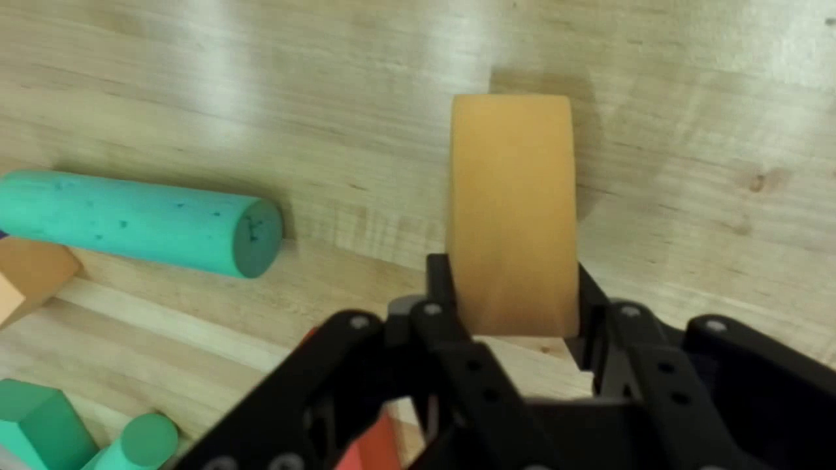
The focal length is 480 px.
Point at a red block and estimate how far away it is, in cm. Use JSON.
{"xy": [372, 450], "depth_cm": 25.5}
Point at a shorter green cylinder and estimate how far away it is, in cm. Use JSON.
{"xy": [149, 440], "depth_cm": 33.4}
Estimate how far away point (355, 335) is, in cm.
11.2
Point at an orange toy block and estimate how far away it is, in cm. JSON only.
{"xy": [513, 189], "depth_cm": 14.8}
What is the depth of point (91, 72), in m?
0.237
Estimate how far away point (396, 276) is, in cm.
22.9
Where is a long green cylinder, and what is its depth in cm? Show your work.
Pixel: (130, 222)
Opposite edges: (134, 258), (145, 183)
Size in the image = sqrt((145 - 134)^2 + (258 - 183)^2) = 76 px
Real size ≈ 3.7 cm
Depth = focal length * real size / size in the image = 480 * 3.7 / 76 = 23.4 cm
